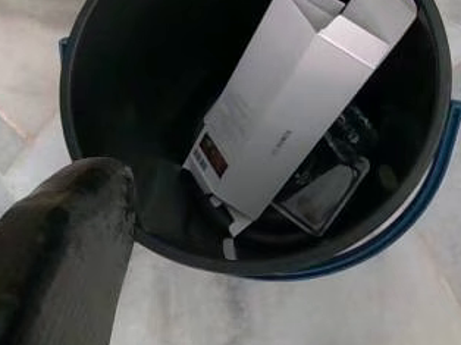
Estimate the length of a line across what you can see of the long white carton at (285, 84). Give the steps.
Real span ≈ 10.4 cm
Edges: (244, 52), (333, 122)
Span in pixels = √((333 − 244)² + (122 − 52)²) = 113 px
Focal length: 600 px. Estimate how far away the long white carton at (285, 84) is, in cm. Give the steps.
Distance = focal length × real span ÷ span in pixels = 600 × 10.4 ÷ 113 = 55.2 cm
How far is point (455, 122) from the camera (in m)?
0.500
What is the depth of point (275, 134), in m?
0.569
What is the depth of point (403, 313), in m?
0.656
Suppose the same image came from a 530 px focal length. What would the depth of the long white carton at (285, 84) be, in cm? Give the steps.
Distance = focal length × real span ÷ span in pixels = 530 × 10.4 ÷ 113 = 48.8 cm
